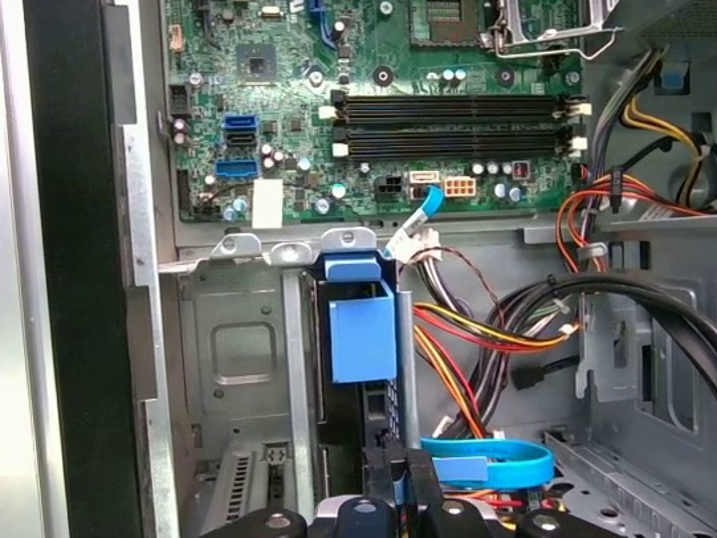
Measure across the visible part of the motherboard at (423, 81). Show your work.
True size ≈ 24.1 cm
Opposite edges: (167, 85), (579, 80)
Apparent size = √((579 − 167)² + (85 − 80)²) = 412 px
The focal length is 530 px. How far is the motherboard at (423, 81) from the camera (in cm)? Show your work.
Depth = focal length × true size ÷ apparent size = 530 × 24.1 ÷ 412 = 31.0 cm
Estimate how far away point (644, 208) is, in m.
0.30
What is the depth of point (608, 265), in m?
0.31
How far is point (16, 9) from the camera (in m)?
0.29
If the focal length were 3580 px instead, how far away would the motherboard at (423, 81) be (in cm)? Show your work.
Depth = focal length × true size ÷ apparent size = 3580 × 24.1 ÷ 412 = 209.4 cm
